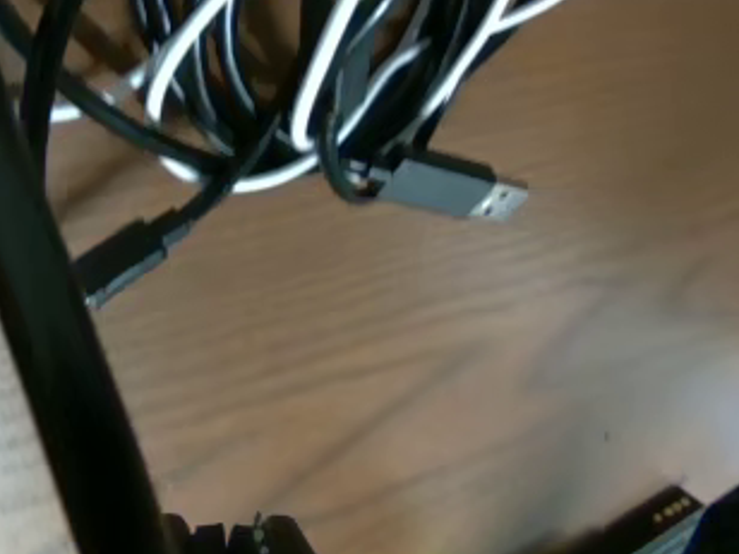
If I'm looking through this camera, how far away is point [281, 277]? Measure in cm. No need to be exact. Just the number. 21
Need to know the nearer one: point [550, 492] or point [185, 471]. point [185, 471]
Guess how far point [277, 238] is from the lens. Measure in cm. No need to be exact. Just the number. 20
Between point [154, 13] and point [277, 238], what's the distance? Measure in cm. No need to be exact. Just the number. 7
